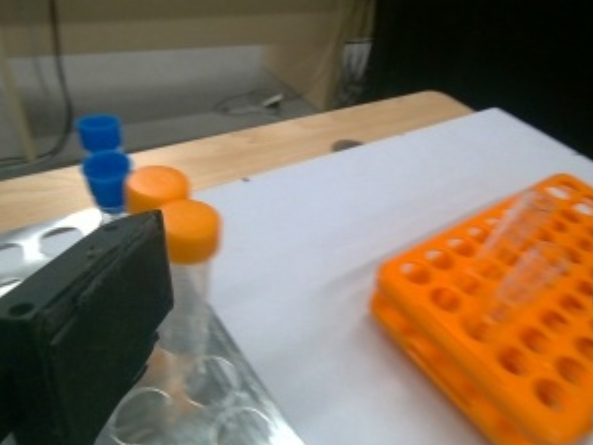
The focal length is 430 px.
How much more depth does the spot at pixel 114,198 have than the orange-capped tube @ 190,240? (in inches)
0.9 in farther.
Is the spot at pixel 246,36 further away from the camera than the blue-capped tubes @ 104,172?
yes
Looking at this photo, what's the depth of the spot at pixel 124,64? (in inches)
Around 83.6 in.
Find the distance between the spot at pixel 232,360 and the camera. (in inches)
Its depth is about 6.5 in.
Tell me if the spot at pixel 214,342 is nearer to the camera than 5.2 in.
no
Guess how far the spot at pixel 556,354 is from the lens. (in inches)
Its depth is about 8.4 in.
